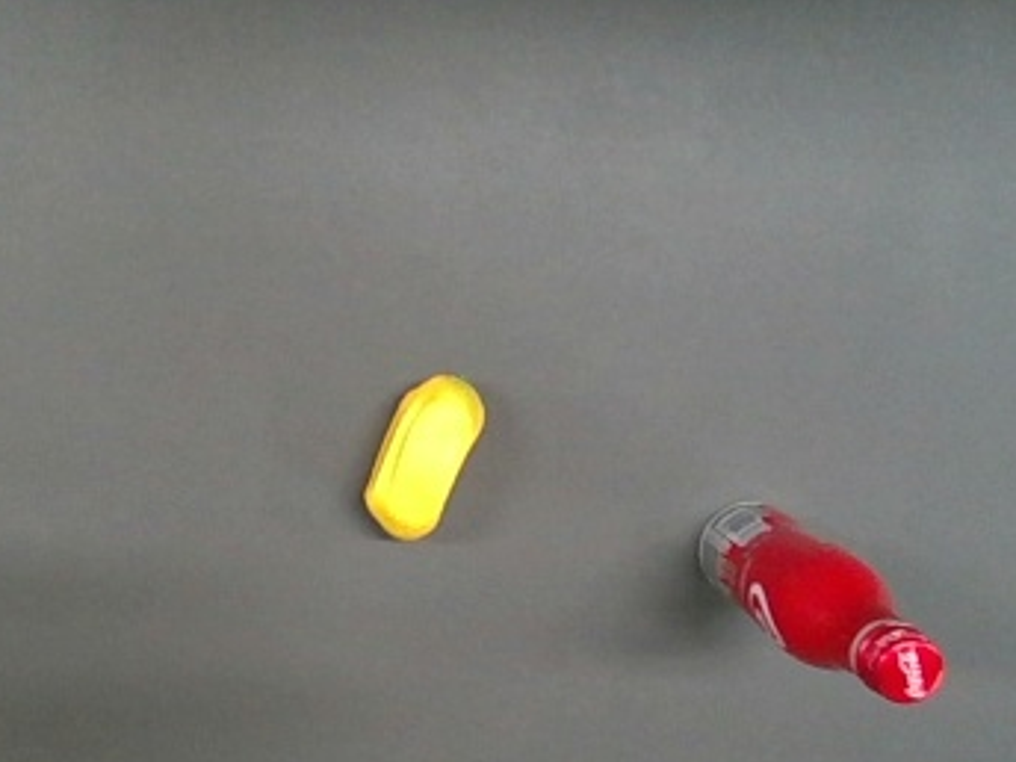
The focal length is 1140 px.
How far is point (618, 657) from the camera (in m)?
0.612
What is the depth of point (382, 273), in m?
0.573
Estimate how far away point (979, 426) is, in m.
0.593
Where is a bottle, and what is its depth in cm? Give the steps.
Location: (819, 598)
Edges: (791, 654), (854, 559)
Apparent size = sqrt((854 - 791)^2 + (654 - 559)^2) = 114 px
Actual size ≈ 5.0 cm
Depth = focal length * actual size / apparent size = 1140 * 5.0 / 114 = 50.0 cm
